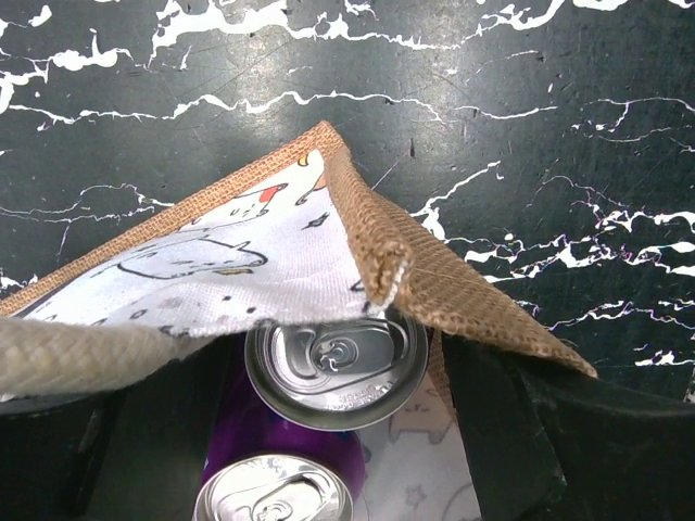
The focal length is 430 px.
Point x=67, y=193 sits 21.4 cm from the camera.
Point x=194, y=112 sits 20.6 cm from the camera.
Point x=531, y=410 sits 8.0 cm from the camera.
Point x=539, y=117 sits 21.9 cm from the camera.
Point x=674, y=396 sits 29.1 cm from the camera.
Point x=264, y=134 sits 21.2 cm from the camera.
